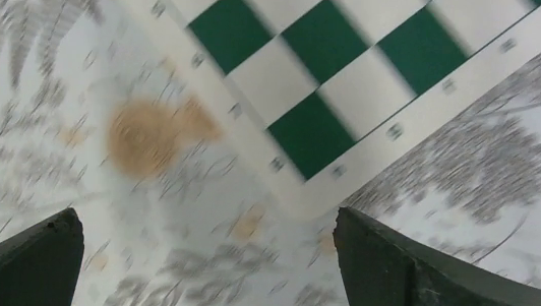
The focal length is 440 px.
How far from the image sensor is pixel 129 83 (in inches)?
9.82

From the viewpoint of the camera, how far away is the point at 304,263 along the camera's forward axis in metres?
0.250

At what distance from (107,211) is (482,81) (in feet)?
0.723

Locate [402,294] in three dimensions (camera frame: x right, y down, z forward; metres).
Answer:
(0.029, 0.032, 0.102)

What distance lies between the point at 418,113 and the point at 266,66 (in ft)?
0.282

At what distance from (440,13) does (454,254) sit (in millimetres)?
131

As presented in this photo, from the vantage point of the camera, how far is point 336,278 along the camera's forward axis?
9.86 inches

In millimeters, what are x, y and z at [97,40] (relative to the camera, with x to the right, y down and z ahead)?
(-102, -67, 249)

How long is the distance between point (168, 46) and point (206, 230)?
108mm

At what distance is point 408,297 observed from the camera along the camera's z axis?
99 millimetres

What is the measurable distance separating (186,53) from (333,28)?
8.3 cm

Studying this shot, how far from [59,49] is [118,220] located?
4.25 inches

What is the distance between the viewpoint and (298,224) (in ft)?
0.821

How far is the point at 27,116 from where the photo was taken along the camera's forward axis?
248 millimetres

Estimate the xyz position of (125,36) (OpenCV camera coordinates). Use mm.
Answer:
(-85, -68, 250)

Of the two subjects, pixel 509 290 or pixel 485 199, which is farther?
pixel 485 199

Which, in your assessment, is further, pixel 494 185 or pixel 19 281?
pixel 494 185

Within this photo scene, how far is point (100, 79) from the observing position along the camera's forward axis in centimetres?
24.9

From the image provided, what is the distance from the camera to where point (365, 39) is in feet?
0.827

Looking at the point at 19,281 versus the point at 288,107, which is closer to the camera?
the point at 19,281

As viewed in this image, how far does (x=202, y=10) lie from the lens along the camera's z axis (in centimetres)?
25.1
